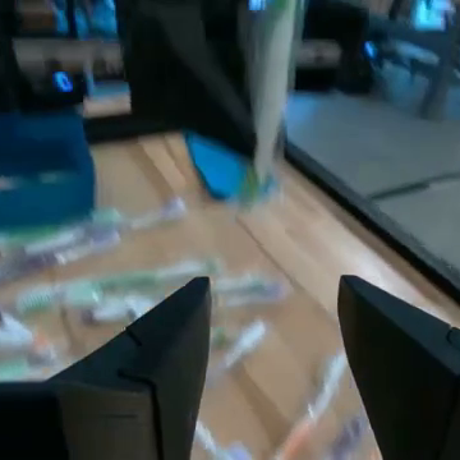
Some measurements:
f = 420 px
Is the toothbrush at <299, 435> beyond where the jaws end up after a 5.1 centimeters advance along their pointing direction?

yes

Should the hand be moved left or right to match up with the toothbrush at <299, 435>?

right

